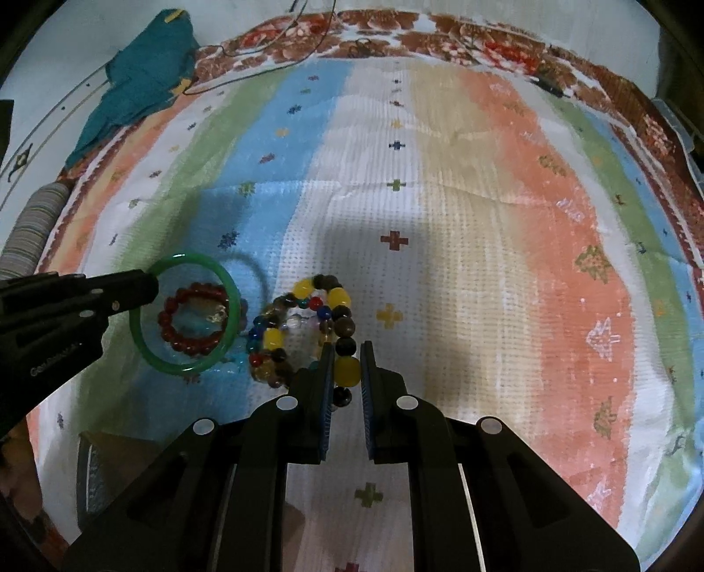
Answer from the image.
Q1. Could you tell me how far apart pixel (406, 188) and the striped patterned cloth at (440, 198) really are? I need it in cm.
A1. Close to 2.9 centimeters.

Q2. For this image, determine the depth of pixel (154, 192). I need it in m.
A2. About 0.263 meters.

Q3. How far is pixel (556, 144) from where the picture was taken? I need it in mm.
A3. I'd estimate 250 millimeters.

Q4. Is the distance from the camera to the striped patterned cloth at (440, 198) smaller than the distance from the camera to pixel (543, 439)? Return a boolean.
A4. false

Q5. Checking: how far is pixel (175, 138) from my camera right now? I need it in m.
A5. It's 0.321 meters away.

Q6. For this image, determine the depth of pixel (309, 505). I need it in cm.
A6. Approximately 12.1 centimeters.

